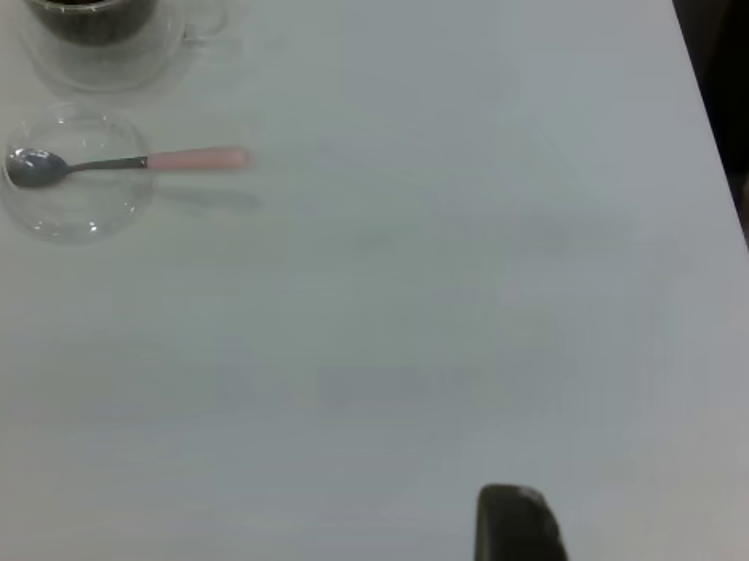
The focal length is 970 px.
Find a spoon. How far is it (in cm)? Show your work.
Pixel: (31, 167)
Edge pixels: (5, 167), (237, 167)
Span in pixels = 237 - 5 = 232 px
Actual span ≈ 13.2 cm
Distance = focal length × actual span / span in pixels = 970 × 13.2 / 232 = 55.2 cm
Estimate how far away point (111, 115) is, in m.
0.577
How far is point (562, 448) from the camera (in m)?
0.483
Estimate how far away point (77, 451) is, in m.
0.481
